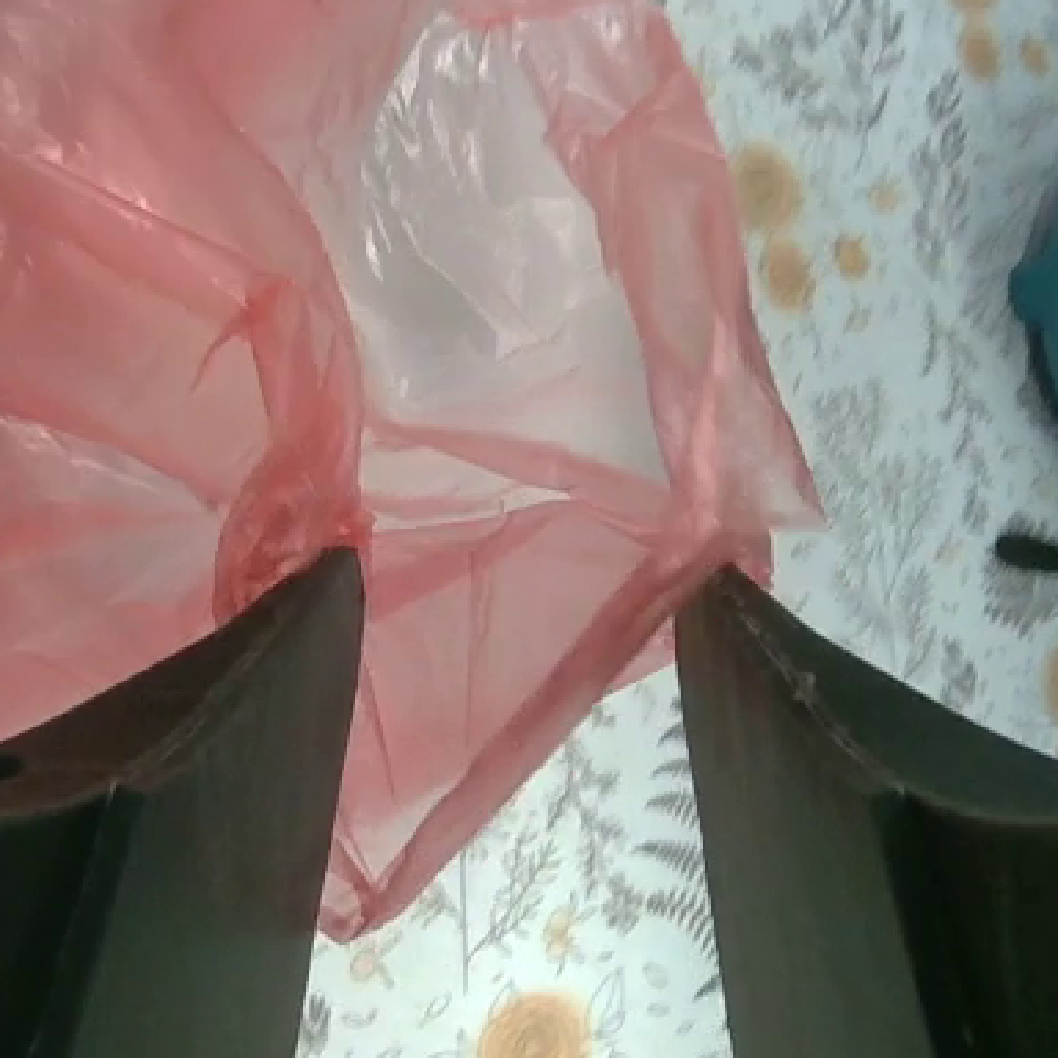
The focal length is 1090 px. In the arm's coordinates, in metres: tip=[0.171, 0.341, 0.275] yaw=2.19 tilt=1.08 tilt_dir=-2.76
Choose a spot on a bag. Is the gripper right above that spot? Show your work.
Bag: at (125, 279)
Spot straight below the gripper: (235, 586)
Gap right in the image: about -0.043 m
Gap up in the image: about 0.096 m
Image right, in the arm's axes = (cos(yaw), sin(yaw)) = (cos(2.19), sin(2.19)) = (-0.580, 0.814)
Image up, in the arm's axes = (-sin(yaw), cos(yaw)) = (-0.814, -0.580)
Move = gap right * image right + gap up * image up = -0.043 * (-0.580, 0.814) + 0.096 * (-0.814, -0.580) = (-0.053, -0.091) m
New position = tip + move = (0.171, 0.341) + (-0.053, -0.091) = (0.118, 0.250) m
Length of the move = sqrt((-0.053)^2 + (-0.091)^2) = 0.105 m
Lined up (within 0.02 m)? 0.105 >= 0.02, so no
